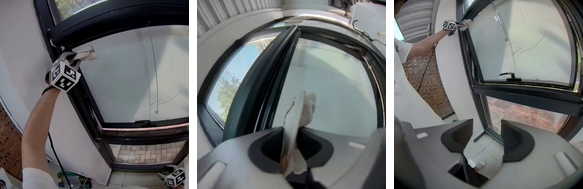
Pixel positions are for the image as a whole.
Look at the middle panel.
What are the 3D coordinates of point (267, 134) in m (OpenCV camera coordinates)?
(-0.031, 0.054, 0.070)

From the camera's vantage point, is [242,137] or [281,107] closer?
[242,137]

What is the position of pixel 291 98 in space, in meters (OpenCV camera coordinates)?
(0.000, 0.016, 0.239)

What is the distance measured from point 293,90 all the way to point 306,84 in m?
0.064

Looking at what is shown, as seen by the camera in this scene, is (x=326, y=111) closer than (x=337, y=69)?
Yes

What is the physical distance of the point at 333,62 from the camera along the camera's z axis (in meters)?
0.341

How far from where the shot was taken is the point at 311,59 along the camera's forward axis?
0.338 m

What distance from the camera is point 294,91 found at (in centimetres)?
25.2

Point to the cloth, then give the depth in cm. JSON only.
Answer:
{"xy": [299, 115], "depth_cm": 9.8}

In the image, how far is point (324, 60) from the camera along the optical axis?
13.40 inches

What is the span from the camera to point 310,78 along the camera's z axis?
27.9 cm

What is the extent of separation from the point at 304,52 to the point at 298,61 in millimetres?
106

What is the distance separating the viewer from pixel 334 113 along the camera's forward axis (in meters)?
0.212

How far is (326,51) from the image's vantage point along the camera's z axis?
389mm

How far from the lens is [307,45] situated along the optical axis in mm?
408

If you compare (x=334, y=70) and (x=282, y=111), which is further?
(x=334, y=70)

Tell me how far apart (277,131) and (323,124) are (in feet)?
0.590

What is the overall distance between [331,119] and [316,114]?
0.063m
